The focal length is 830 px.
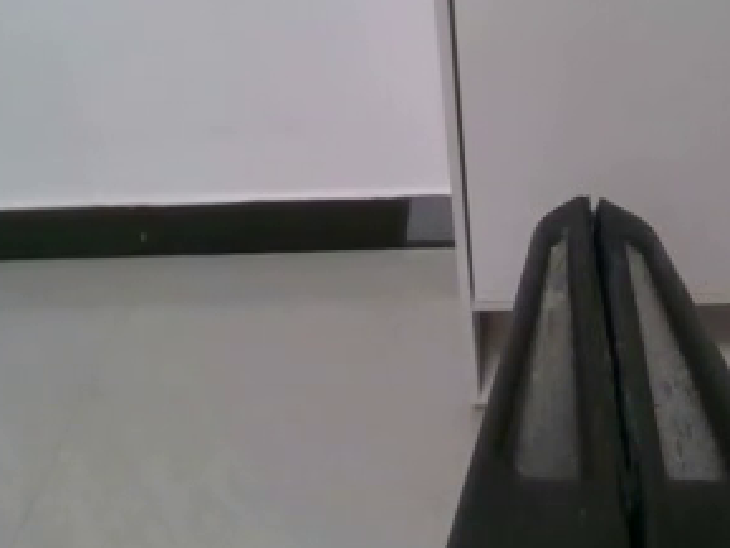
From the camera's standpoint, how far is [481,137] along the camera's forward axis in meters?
0.498

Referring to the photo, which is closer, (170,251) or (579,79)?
(579,79)

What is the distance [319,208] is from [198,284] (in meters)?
0.134

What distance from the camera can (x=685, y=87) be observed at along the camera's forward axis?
18.22 inches

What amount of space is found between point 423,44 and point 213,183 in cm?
24.4

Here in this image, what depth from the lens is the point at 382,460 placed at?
2.131 ft

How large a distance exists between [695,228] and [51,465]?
0.519 metres

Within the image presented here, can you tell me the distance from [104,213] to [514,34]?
0.504 meters

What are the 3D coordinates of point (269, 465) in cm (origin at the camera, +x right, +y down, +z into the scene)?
(-7.2, 14.8, 66.2)

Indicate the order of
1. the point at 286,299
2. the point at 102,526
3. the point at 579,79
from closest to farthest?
the point at 579,79, the point at 102,526, the point at 286,299

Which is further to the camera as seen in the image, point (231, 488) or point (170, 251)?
point (170, 251)

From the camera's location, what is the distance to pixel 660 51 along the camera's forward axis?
17.75 inches

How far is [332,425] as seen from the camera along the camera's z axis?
0.681m

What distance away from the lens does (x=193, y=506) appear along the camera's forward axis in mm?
646

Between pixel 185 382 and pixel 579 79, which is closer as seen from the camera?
pixel 579 79

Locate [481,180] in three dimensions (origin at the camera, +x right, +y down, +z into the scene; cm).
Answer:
(7.3, -5.9, 51.8)

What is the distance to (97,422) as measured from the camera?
2.352ft

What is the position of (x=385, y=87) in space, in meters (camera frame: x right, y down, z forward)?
(0.018, -0.163, 0.726)

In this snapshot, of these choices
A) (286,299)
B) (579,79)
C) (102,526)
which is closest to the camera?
(579,79)

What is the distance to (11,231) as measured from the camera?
2.811 feet

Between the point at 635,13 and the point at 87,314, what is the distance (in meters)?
0.576

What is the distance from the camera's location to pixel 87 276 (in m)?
0.851

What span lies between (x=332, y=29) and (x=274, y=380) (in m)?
0.298
